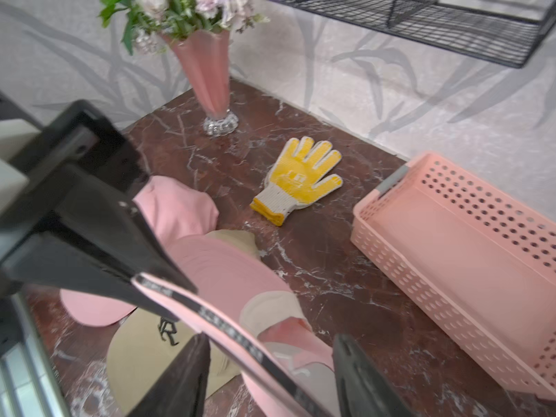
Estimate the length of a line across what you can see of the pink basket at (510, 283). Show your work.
True size ≈ 22.1 cm
Edges: (452, 338), (529, 208)
Size in the image = √((529 - 452)² + (338 - 208)²) = 151 px
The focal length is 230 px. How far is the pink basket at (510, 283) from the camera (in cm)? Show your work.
Depth = focal length × true size / size in the image = 230 × 22.1 / 151 = 33.7 cm
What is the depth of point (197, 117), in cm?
66.9
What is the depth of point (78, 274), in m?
0.11
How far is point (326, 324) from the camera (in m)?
0.36
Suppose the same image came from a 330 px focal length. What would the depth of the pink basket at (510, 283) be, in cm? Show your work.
Depth = focal length × true size / size in the image = 330 × 22.1 / 151 = 48.3 cm
